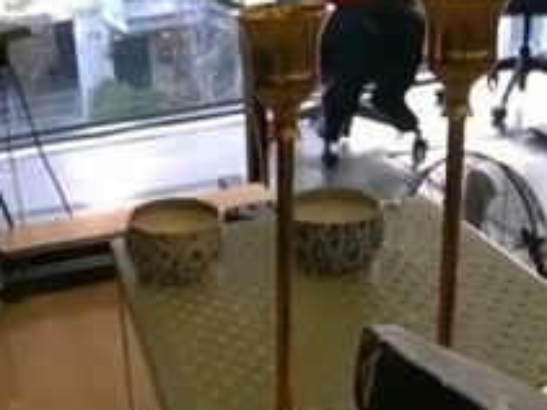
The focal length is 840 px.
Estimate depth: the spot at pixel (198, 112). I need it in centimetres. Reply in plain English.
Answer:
The depth is 400.7 cm.
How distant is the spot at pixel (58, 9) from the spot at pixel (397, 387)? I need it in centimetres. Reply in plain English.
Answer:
Close to 375.7 cm.
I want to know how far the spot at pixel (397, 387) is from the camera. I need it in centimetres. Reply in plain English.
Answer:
That's 10.0 cm.
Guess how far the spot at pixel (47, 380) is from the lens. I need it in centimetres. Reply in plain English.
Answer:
I'd estimate 68.2 cm.
